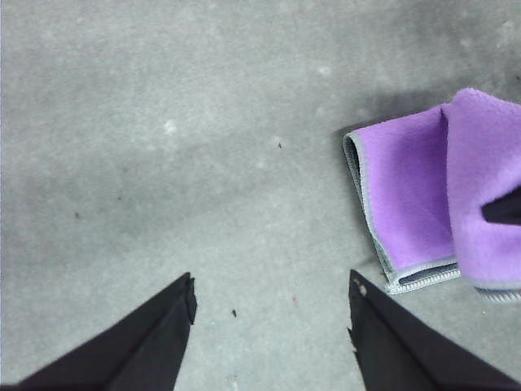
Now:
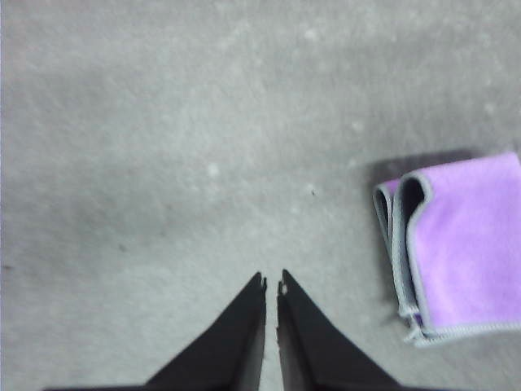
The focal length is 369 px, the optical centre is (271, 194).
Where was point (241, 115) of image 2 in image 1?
[196, 65]
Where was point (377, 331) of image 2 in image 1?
hidden
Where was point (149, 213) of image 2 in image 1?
[104, 177]
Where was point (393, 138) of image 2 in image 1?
[363, 82]
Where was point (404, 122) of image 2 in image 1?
[374, 64]
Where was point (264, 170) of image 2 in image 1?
[226, 124]
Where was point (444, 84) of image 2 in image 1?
[416, 19]
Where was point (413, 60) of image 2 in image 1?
out of view
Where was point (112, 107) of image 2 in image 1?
[54, 66]
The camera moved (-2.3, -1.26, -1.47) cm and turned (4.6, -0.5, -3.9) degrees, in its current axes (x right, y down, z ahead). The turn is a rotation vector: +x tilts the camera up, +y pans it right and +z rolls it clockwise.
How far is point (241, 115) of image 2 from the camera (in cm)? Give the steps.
In image 1: (196, 65)
Lens distortion: small
Without the rotation = (196, 65) rotated by (-4.6, 0.5, 3.9) degrees = (209, 93)
Disparity in x = 209 - 241 = -32 px
Pixels from centre = 209 - 271 = -62 px
Depth = (focal length * move right - pixels from centre * move ahead) / disparity = (369 * (-2.3) - (-62) * (-1.47)) / (-32) = (-848.7 - 91.14) / (-32) = -939.84 / (-32) = 29.4 cm
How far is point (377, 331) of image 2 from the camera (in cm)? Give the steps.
In image 1: hidden, so can't triangulate
Estimated depth ≈ 28.4 cm
